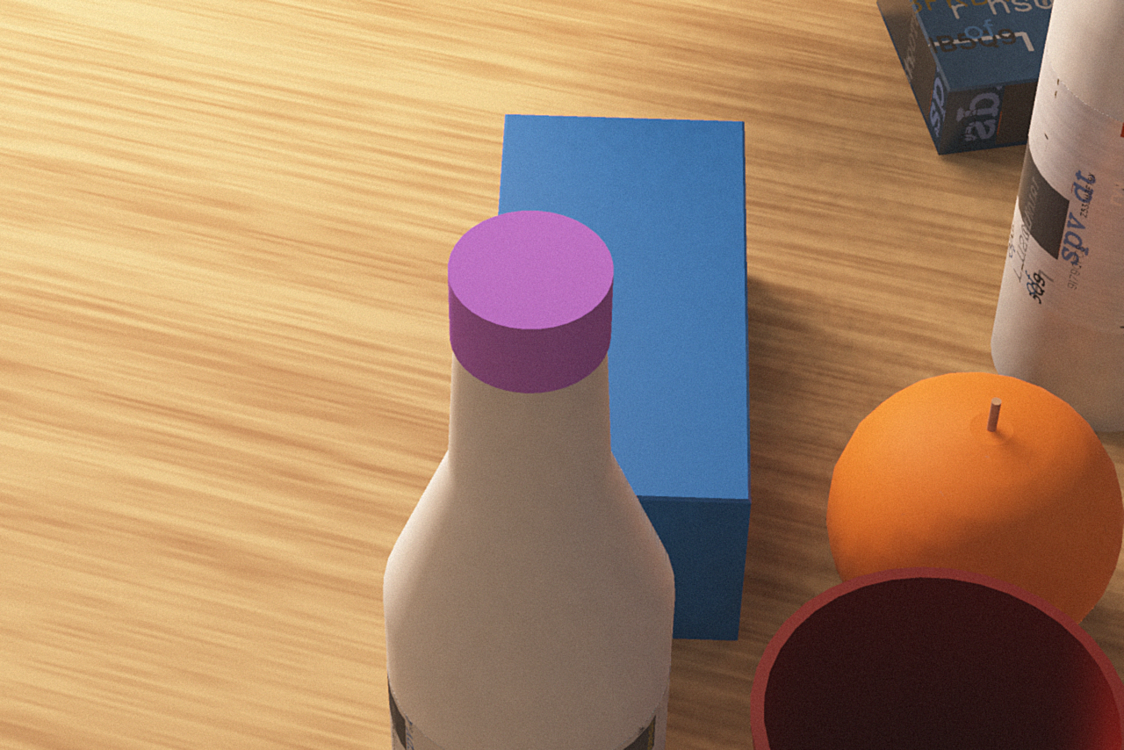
How far does the camera sit from the bottle located at (529,522)?
a) 1100 millimeters b) 121 millimeters c) 527 millimeters d) 252 millimeters
c
Please determine how far apart the bottle located at (529,522) and the surface at (183,168) are.
a) 721 millimeters b) 353 millimeters c) 1471 millimeters
b
What's the depth of the surface at (538,308) in this frame?
a) 492 millimeters b) 250 millimeters
a
Which of the surface at (874,434) and the surface at (345,70) is at the greater distance from the camera?
a) the surface at (345,70) b) the surface at (874,434)
a
Find the depth of the surface at (730,718).
a) 2876 millimeters b) 5776 millimeters c) 1432 millimeters d) 713 millimeters
d
Measure the surface at (609,469) to the surface at (874,434), straight line.
a) 384 millimeters b) 180 millimeters
b
Is the surface at (464,184) or the surface at (609,469) the nearer one?
a) the surface at (464,184) b) the surface at (609,469)
b
So how far away from us is the surface at (183,168) in this picture?
a) 1271 millimeters b) 379 millimeters c) 849 millimeters d) 568 millimeters
c
